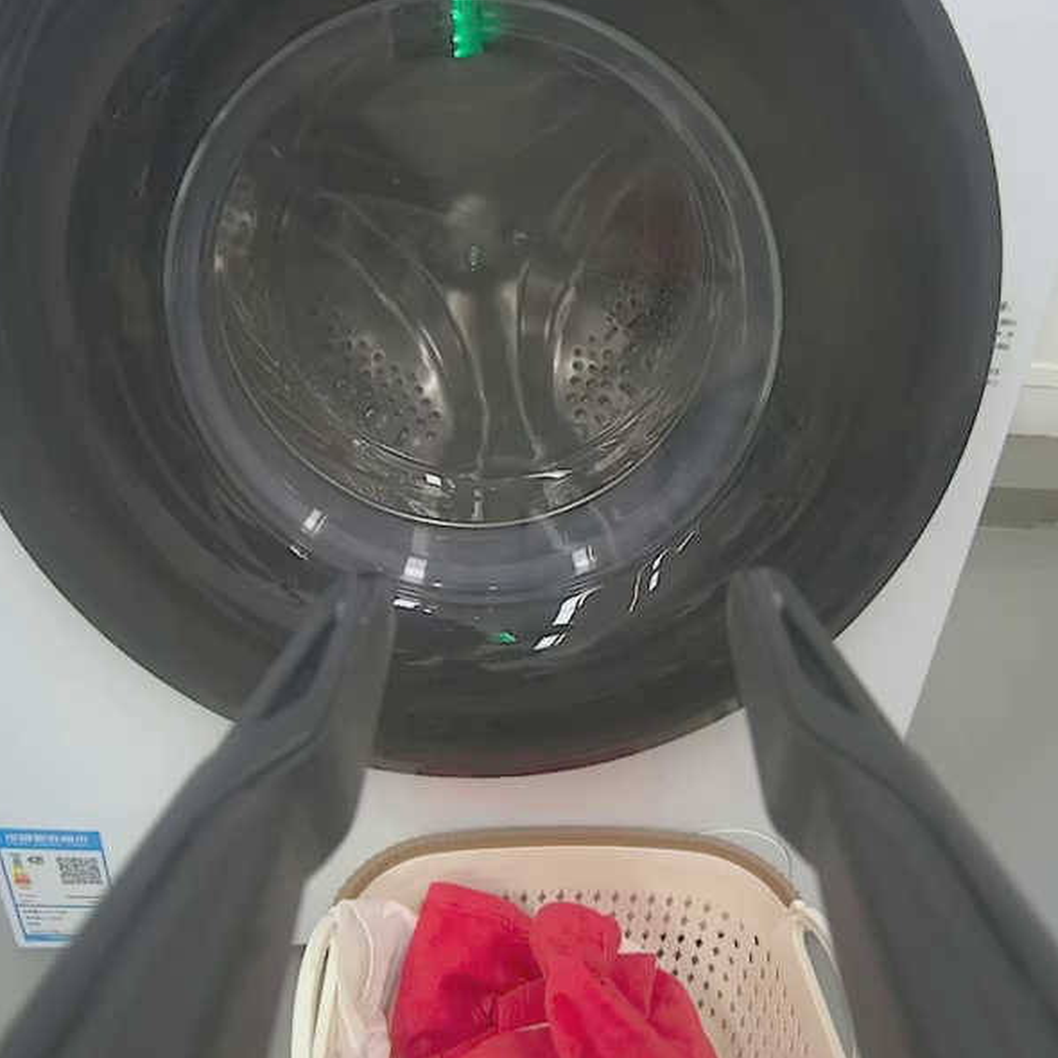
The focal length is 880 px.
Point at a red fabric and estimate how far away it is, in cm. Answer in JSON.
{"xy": [546, 1026], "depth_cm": 46.2}
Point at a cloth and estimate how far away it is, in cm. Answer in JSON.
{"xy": [370, 936], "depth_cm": 51.7}
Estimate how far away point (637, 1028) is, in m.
0.431
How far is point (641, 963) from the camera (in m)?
0.518
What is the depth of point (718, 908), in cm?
57.8
